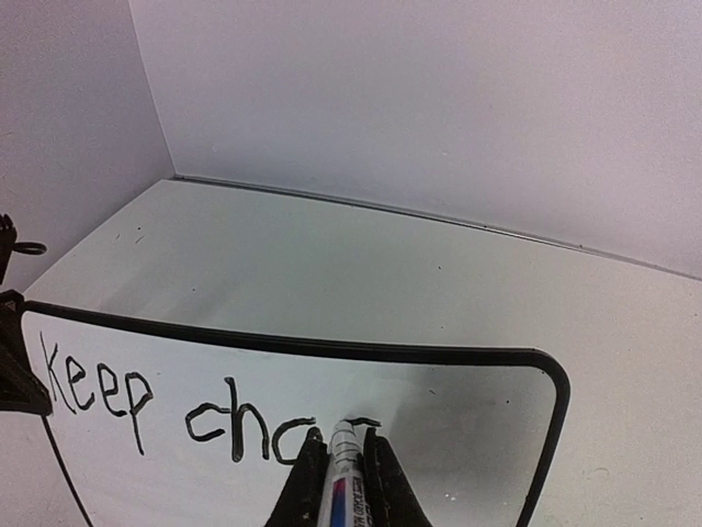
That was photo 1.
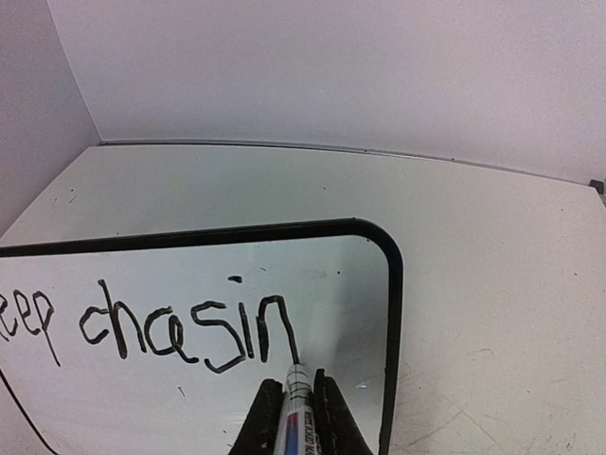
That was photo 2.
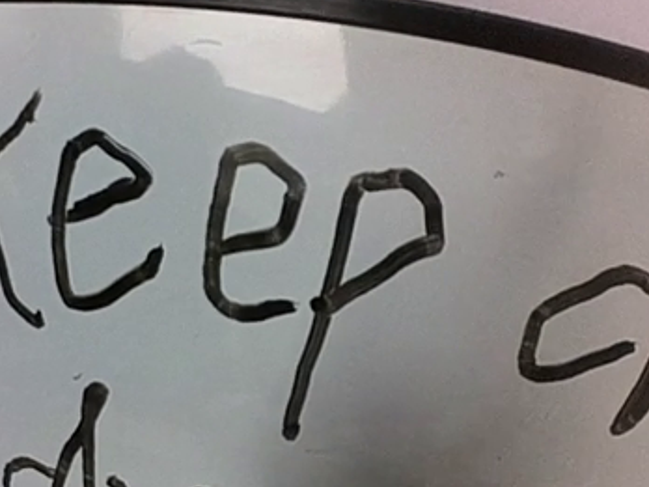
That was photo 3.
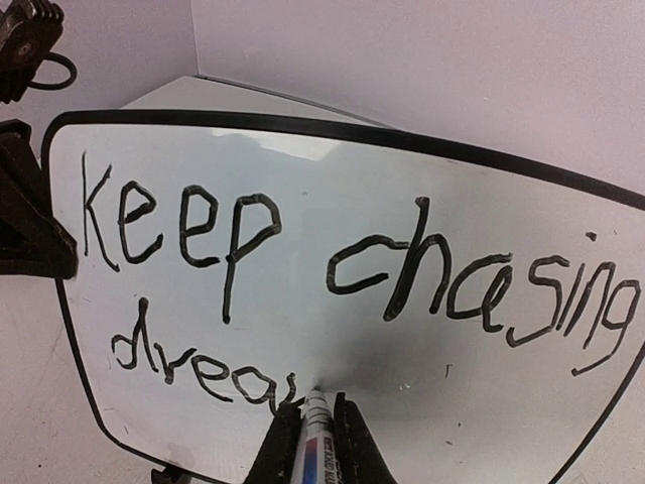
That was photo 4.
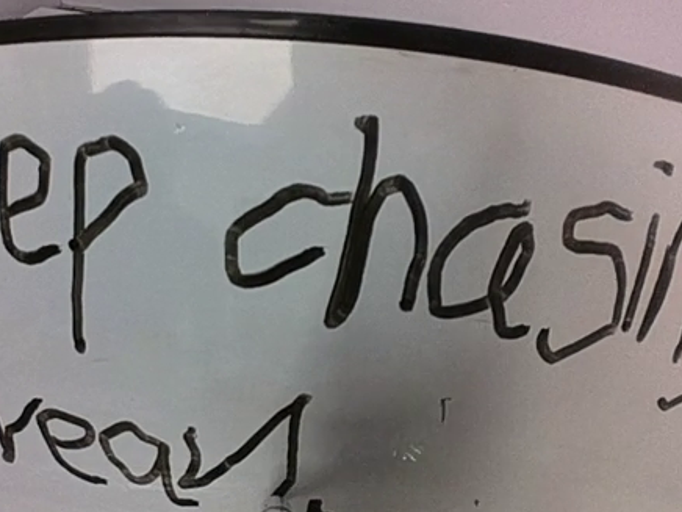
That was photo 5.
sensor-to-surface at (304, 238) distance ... 11.2cm
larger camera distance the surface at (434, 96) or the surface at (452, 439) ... the surface at (452, 439)
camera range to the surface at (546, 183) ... 10.8cm
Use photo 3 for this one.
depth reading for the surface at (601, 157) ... 9.8cm
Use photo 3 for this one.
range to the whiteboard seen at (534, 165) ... 9.9cm
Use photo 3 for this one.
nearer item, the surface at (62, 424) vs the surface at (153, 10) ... the surface at (153, 10)
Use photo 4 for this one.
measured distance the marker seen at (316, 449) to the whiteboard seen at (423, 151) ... 8.8cm
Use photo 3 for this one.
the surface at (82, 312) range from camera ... 11.7cm
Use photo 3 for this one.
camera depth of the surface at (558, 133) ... 9.7cm
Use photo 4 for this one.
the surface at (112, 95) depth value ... 56.7cm
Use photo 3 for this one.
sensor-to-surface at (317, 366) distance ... 11.5cm
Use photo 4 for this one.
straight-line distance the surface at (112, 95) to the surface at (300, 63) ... 37.8cm
